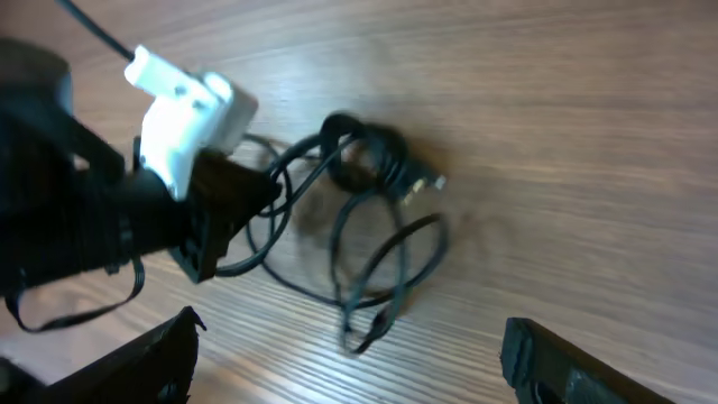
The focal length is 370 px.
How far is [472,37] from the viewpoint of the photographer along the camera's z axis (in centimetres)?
27.2

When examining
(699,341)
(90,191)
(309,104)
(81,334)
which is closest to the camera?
(90,191)

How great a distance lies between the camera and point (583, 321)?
0.803ft

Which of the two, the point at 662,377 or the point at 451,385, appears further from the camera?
the point at 451,385

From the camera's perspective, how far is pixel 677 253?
0.724 ft

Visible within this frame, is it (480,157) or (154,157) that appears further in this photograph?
(480,157)

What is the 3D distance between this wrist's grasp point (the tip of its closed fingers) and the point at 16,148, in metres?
0.16

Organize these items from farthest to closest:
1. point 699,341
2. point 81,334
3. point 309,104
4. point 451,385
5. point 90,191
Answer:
point 81,334
point 309,104
point 451,385
point 699,341
point 90,191

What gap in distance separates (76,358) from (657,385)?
732mm

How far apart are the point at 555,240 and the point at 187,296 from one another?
398 millimetres

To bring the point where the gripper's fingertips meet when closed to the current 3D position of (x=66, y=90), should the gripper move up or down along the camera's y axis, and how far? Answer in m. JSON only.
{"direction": "up", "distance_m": 0.084}

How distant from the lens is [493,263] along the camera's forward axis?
271 millimetres

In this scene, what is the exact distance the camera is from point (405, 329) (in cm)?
30.6

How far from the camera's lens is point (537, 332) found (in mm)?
82

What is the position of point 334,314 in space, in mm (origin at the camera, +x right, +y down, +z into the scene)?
(-19, 106, 338)

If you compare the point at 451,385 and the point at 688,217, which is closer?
the point at 688,217

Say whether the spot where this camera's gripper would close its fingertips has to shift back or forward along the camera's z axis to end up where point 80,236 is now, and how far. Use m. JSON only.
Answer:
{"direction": "forward", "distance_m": 0.095}

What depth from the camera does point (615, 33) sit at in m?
0.23

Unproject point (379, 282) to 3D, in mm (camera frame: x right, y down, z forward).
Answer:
(21, 70, 315)

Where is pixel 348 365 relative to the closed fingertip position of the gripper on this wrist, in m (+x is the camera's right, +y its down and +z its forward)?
(-0.006, 0.116, 0.239)

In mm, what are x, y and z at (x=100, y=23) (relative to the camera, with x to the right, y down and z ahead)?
(-356, -249, 502)

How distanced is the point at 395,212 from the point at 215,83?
16.8 cm

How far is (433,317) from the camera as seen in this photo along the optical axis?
29.4 centimetres

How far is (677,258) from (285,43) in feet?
1.16

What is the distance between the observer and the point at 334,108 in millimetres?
330

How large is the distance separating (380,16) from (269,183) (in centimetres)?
16.9

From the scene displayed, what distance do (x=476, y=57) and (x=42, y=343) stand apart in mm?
806
